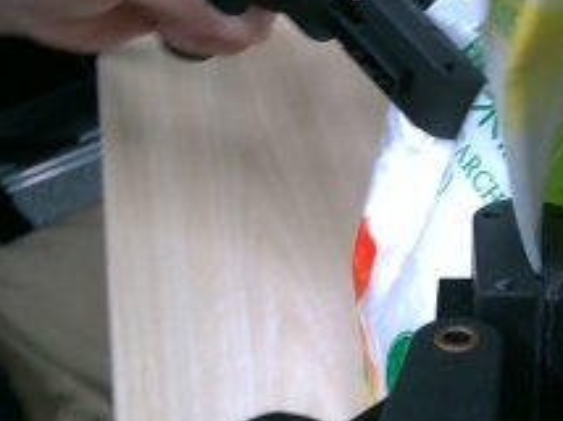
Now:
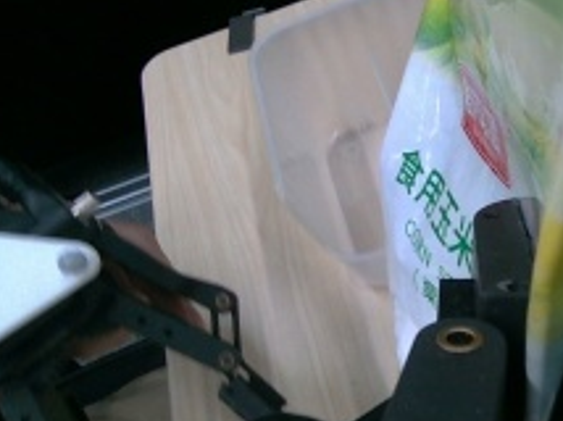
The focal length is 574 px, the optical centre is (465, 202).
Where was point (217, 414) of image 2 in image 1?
[155, 146]
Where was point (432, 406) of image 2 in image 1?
on the gripper
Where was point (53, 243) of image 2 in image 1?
out of view
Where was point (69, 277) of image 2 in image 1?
out of view
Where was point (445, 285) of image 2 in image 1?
on the gripper
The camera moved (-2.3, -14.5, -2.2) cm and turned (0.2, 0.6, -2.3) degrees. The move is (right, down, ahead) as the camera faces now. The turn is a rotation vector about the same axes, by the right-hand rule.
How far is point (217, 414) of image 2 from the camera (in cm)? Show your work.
In image 1: (155, 146)
Lens distortion: small
Without the rotation = (155, 146) rotated by (-0.2, -0.6, 2.3) degrees = (150, 135)
Parallax in y = 135 − 414 = -279 px
Pixels from centre = 135 − 202 = -67 px
Depth = (focal length × move down − pixels from centre × move ahead) ÷ parallax = (574 × (-14.5) − (-67) × (-2.2)) ÷ (-279) = (-8323 − 147.4) ÷ (-279) = -8470.4 ÷ (-279) = 30.4 cm
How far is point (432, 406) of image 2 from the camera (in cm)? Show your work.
In image 1: it moves with the camera, so can't triangulate
Depth by eye ≈ 5.9 cm
